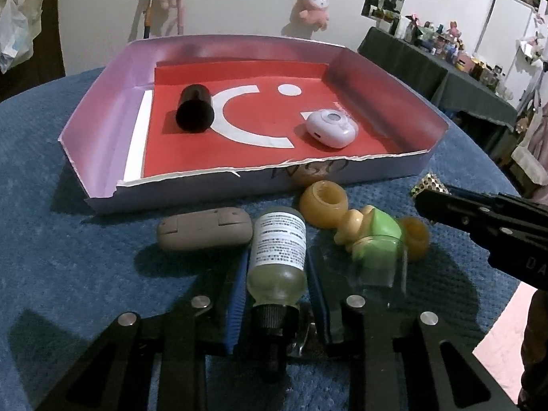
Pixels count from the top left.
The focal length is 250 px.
Not the length, the width: how wide is the grey-brown oval case located at [204, 233]? (in inches) Return JSON. -> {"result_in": 0.8}
Guess how far the green-capped toy located at [373, 244] is from the lens. (in inches) Return JSON. -> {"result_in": 5.4}
From this vantage point, how far off is the shallow purple cardboard tray located at [91, 112]? (in inches) Return JSON. -> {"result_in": 5.5}
